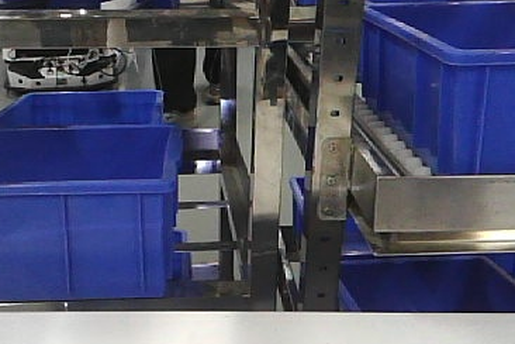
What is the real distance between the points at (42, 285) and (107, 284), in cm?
9.0
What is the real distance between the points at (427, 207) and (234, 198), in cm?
66.3
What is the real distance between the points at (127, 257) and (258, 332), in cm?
21.8
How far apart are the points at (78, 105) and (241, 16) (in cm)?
88.1
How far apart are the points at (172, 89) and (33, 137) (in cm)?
178.5
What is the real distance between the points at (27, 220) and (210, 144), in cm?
82.3
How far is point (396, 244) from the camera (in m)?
0.86
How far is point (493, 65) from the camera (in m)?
0.78
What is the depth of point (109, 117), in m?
1.66
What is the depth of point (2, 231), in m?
0.92
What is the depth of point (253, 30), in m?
0.83
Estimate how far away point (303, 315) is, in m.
0.85
